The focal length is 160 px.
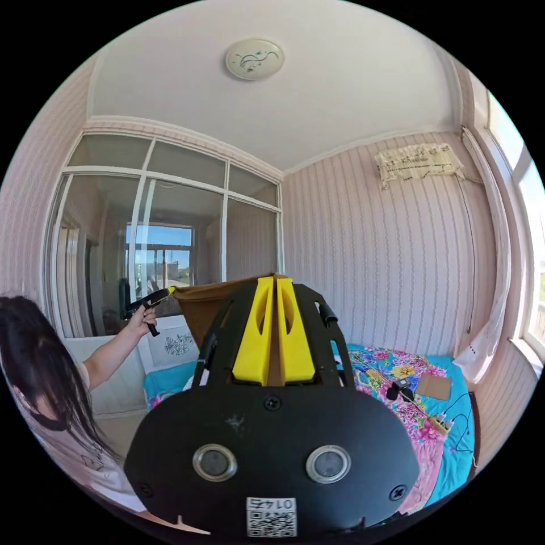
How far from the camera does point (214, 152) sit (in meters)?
1.42

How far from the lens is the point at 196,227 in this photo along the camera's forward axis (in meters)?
1.49

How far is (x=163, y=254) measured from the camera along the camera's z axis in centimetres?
126.5

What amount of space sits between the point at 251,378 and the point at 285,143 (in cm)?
218.0

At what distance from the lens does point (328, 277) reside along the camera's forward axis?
1.80 meters

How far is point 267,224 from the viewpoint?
2123 mm

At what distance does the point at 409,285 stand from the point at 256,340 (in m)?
1.71

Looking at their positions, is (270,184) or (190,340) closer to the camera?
(190,340)

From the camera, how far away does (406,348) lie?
1.20m

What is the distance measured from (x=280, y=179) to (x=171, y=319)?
228.9cm

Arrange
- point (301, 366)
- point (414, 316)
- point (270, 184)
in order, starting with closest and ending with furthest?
point (301, 366) → point (414, 316) → point (270, 184)

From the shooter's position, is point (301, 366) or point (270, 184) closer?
point (301, 366)

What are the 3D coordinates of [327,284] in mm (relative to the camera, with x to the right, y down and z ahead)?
(632, 66, 1821)

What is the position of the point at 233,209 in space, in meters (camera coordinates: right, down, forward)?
(-0.491, -0.832, 1.781)

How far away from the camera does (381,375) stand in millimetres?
976

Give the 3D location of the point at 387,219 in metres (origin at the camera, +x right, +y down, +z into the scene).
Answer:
(1.116, -0.587, 1.275)

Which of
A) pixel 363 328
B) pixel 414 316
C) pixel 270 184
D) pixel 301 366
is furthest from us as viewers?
pixel 270 184

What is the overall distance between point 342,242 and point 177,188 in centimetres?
184.6

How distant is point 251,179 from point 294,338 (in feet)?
7.55

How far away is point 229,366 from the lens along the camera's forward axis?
6.1cm

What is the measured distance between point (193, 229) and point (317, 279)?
1507 millimetres

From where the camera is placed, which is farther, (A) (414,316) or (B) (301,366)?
(A) (414,316)

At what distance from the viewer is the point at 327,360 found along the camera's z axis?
6.2 centimetres
